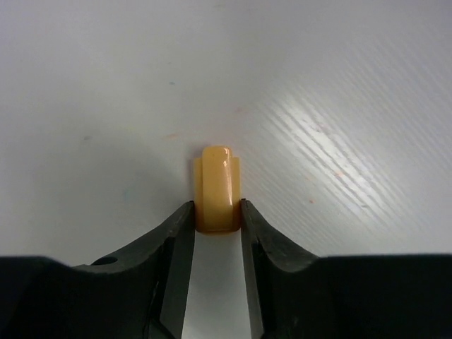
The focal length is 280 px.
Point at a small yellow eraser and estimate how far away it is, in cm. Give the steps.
Location: (217, 169)
Edge pixels: (216, 146), (216, 233)
Size in the image = 233 − 146 = 87 px
True size ≈ 4.5 cm
Distance from the camera = focal length × true size ÷ size in the image = 280 × 4.5 ÷ 87 = 14.5 cm
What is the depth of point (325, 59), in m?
0.150
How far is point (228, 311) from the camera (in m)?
0.157
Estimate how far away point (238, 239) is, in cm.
15.5
